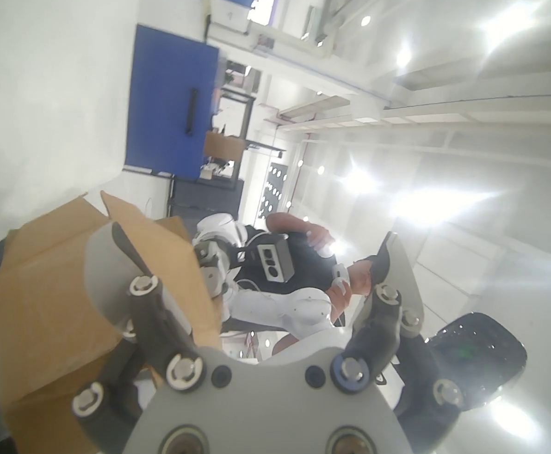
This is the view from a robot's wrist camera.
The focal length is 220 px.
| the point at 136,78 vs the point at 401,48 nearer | the point at 136,78 |
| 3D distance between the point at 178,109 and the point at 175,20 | 3528 millimetres |
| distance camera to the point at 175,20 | 2851 millimetres |
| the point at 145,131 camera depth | 647 millimetres |
